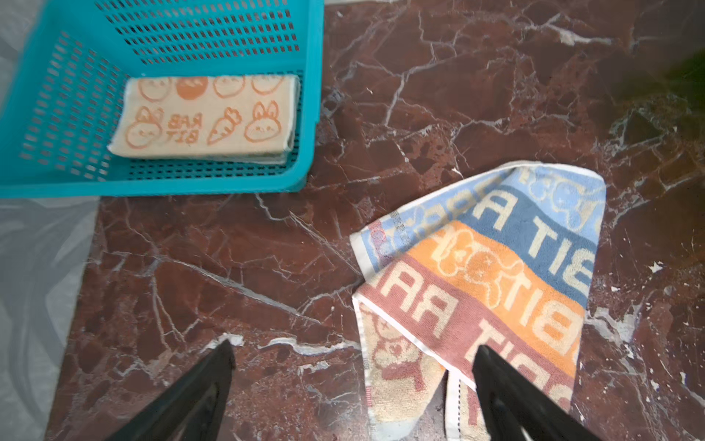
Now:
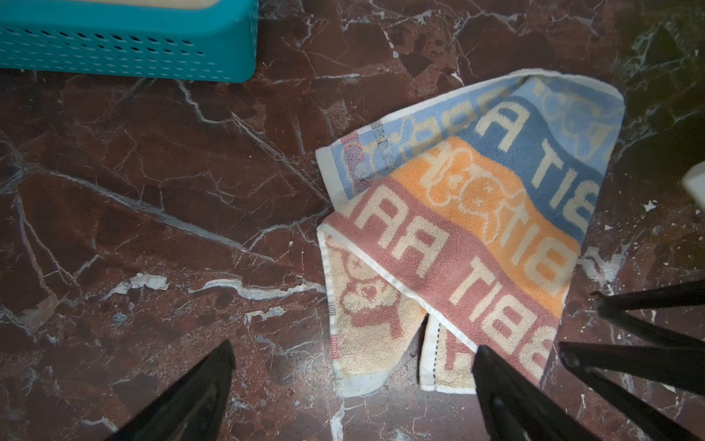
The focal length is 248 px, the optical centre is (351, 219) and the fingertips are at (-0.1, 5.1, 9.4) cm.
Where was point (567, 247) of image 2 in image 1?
[570, 310]
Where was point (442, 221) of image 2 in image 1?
[452, 289]
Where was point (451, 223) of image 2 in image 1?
[459, 290]
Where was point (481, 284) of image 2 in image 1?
[492, 343]
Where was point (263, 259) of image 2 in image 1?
[312, 321]
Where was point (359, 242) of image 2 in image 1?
[385, 307]
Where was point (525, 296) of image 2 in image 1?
[537, 354]
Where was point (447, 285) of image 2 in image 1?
[459, 344]
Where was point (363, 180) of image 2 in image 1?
[386, 257]
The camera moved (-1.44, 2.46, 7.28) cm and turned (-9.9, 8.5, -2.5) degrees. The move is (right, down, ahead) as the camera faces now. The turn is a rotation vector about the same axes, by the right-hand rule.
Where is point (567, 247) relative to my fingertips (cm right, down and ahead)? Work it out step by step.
Same point in image 1: (570, 310)
Lens distortion: small
With the camera's turn undone = (570, 310) rotated by (9.9, -8.5, 2.5) degrees = (501, 264)
Shift in x = 501 - 567 = -66 px
Pixels from centre = 501 - 351 = 150 px
Depth = (focal length * move right - pixels from centre * move ahead) / shift = (248 * (-1.44) - 150 * 7.28) / (-66) = (-357.12 - 1092) / (-66) = -1449.12 / (-66) = 22.0 cm
Right of the camera: about 19.2 cm
Down from the camera: about 2.3 cm
From the fingertips = (right, down, depth) - fingertips = (19.2, 2.3, 22.0) - (-0.1, 5.1, 9.4) = (19.3, -2.8, 12.6) cm
Is that point where the fingertips would close? no
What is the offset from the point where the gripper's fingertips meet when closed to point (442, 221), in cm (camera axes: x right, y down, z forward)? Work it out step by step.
Same point in image 1: (452, 289)
Lens distortion: small
With the camera's turn undone = (452, 289) rotated by (9.9, -8.5, 2.5) degrees = (407, 246)
Shift in x = 407 - 442 = -35 px
Pixels from centre = 407 - 351 = 56 px
Depth = (focal length * move right - pixels from centre * move ahead) / shift = (248 * (-1.44) - 56 * 7.28) / (-35) = (-357.12 - 407.68) / (-35) = -764.8 / (-35) = 21.9 cm
Right of the camera = (x - centre x) * depth / focal length = (442 - 351) * 21.9 / 248 = 8.0 cm
Down from the camera = (y - centre y) * depth / focal length = (221 - 219) * 21.9 / 248 = 0.2 cm
From the fingertips = (right, down, depth) - fingertips = (8.0, 0.2, 21.9) - (-0.1, 5.1, 9.4) = (8.1, -4.9, 12.5) cm
Is that point where the fingertips would close? no
